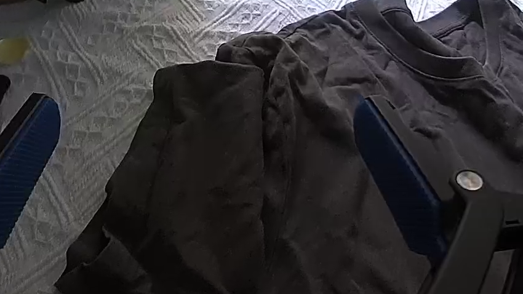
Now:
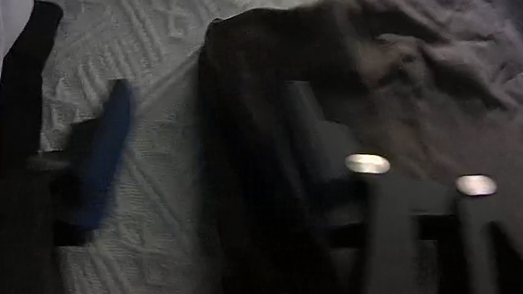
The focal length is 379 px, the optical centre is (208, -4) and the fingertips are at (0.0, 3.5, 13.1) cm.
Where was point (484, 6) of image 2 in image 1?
[366, 53]
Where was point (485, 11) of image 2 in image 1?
[365, 58]
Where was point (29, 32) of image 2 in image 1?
out of view
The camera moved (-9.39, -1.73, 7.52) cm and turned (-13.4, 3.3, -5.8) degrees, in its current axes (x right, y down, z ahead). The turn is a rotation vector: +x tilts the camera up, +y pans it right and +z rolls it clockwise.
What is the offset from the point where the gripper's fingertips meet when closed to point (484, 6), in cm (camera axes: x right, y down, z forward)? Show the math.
In image 1: (366, 53)
Lens distortion: too large to triangulate
Depth ≈ 21.7 cm
Right of the camera ≈ 19.6 cm
Down from the camera ≈ 0.7 cm
From the fingertips = (right, down, depth) - fingertips = (19.6, 0.7, 21.7) - (0.0, 3.5, 13.1) = (19.6, -2.8, 8.6) cm
Between the fingers? no
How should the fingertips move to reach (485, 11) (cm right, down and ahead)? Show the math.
In image 1: (365, 58)
Lens distortion: too large to triangulate
Depth ≈ 21.3 cm
Right of the camera ≈ 19.3 cm
Down from the camera ≈ 1.1 cm
From the fingertips = (right, down, depth) - fingertips = (19.3, 1.1, 21.3) - (0.0, 3.5, 13.1) = (19.3, -2.4, 8.2) cm
Between the fingers? no
